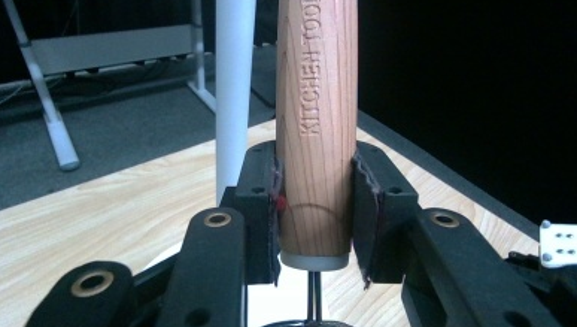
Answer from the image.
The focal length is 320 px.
**Give the pixel coordinates of any pole. Answer 'n/a' if you can't see it.**
(234, 75)

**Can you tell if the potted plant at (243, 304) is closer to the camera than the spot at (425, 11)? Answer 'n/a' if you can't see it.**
n/a

